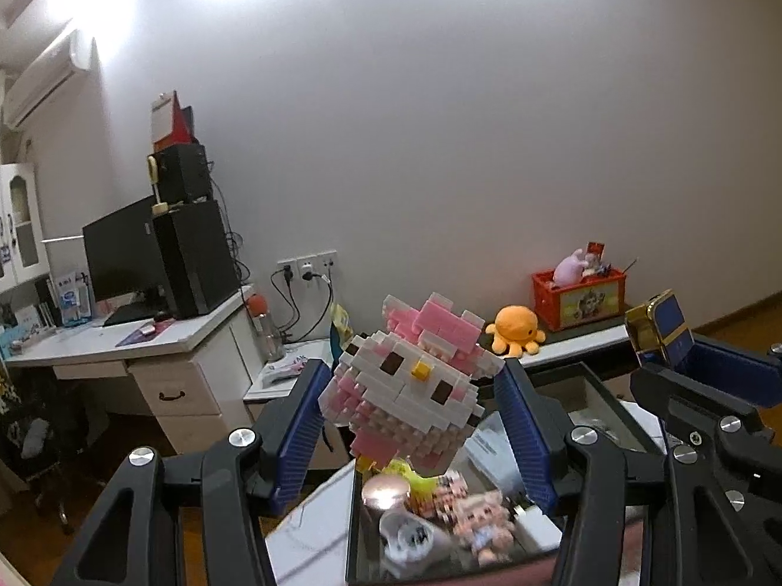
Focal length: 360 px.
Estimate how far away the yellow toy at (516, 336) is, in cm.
119.8
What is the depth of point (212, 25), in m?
1.103
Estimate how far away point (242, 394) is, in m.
1.087
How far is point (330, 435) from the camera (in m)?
1.111
